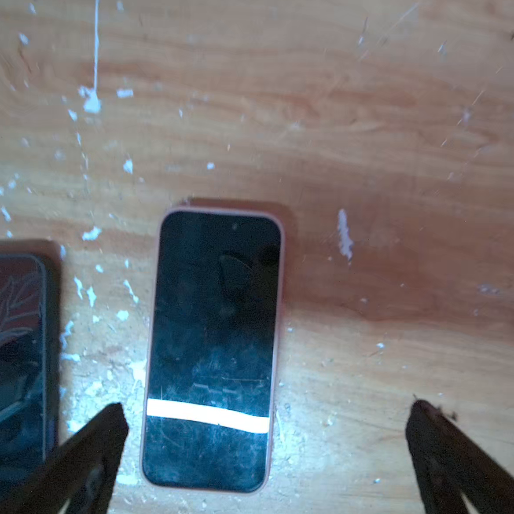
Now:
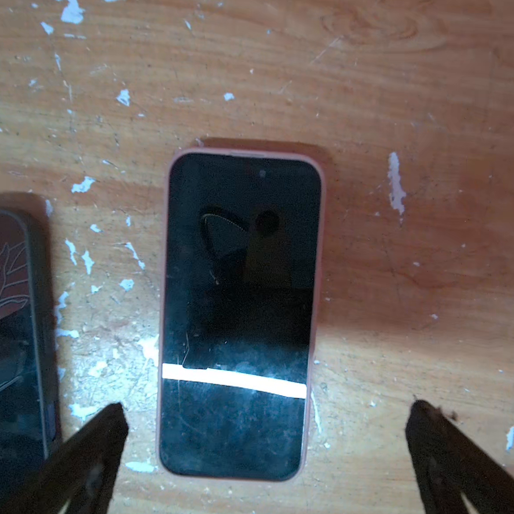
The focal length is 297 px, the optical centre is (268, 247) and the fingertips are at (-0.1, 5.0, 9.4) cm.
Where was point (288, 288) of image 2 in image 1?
[254, 319]
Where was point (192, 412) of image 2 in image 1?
[172, 427]
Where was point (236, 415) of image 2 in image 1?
[209, 430]
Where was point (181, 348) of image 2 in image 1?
[164, 370]
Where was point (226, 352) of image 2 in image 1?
[202, 374]
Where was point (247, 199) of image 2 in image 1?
[223, 246]
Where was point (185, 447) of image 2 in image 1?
[165, 459]
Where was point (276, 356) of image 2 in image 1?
[244, 378]
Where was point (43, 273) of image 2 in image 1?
[54, 305]
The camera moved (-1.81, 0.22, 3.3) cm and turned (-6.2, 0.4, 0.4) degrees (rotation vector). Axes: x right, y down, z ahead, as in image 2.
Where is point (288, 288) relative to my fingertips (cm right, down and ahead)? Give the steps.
Same point in image 1: (254, 319)
Lens distortion: small
Without the rotation = (254, 319) rotated by (6.2, -0.4, -0.4) degrees = (253, 286)
Parallax in x = 253 − 288 = -35 px
Pixels from centre = 253 − 268 = -15 px
Depth = (focal length × move right − pixels from centre × move ahead) ÷ parallax = (297 × (-1.81) − (-15) × 3.3) ÷ (-35) = (-537.57 − (-49.5)) ÷ (-35) = -488.07 ÷ (-35) = 13.9 cm
Right of the camera = (x − centre x) × depth ÷ focal length = (288 − 268) × 13.9 ÷ 297 = 0.9 cm
Down from the camera = (y − centre y) × depth ÷ focal length = (288 − 247) × 13.9 ÷ 297 = 1.9 cm
From the fingertips = (right, down, depth) − fingertips = (0.9, 1.9, 13.9) − (-0.1, 5.0, 9.4) = (1.0, -3.1, 4.5) cm
Would closing now pinch that exact spot? no
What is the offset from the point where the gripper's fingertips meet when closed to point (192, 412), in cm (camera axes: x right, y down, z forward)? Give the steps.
Same point in image 1: (172, 427)
Lens distortion: small, but non-square pixels can throw off triangulation
Estimated depth ≈ 14.7 cm
Right of the camera ≈ -3.8 cm
Down from the camera ≈ 7.6 cm
From the fingertips = (right, down, depth) − fingertips = (-3.8, 7.6, 14.7) − (-0.1, 5.0, 9.4) = (-3.7, 2.6, 5.3) cm
Would closing now pinch that exact spot? no
